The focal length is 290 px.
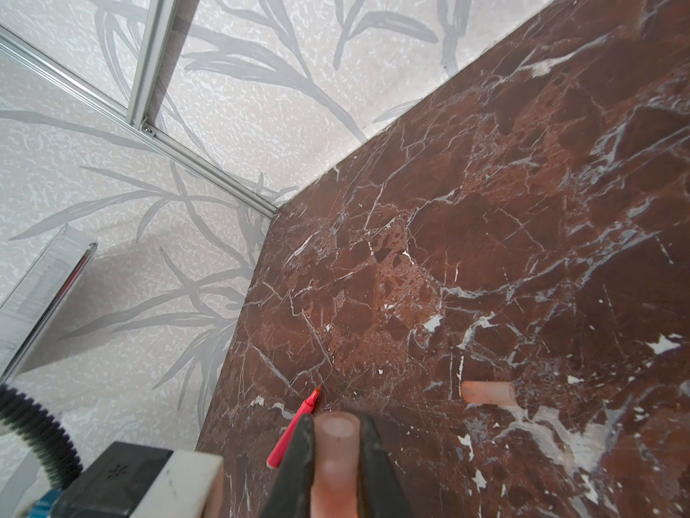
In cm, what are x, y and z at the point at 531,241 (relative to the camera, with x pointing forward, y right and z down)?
(26.4, 16.4, -1.4)

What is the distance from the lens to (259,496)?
384 mm

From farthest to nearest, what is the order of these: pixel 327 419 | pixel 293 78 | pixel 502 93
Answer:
pixel 293 78, pixel 502 93, pixel 327 419

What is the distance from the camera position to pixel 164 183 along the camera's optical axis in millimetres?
723

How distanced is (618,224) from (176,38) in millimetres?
688

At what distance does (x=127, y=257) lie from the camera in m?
0.638

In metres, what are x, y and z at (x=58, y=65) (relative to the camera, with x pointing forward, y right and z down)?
(0.602, -0.618, -0.392)

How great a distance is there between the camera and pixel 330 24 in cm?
46.9

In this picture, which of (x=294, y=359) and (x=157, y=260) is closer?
(x=294, y=359)

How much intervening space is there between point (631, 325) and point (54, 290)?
0.734 meters

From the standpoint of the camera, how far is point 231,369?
0.618 metres

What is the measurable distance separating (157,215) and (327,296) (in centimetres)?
51.8

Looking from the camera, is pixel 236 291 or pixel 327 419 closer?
pixel 327 419

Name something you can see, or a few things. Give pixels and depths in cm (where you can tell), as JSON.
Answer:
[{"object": "pink-red pen", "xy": [286, 437]}, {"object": "pale pen cap", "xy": [334, 452], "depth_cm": 7.4}]

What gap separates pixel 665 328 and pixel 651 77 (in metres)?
0.198

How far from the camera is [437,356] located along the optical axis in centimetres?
28.4

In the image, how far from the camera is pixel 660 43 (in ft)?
0.844

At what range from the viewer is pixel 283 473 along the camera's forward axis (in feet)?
0.220
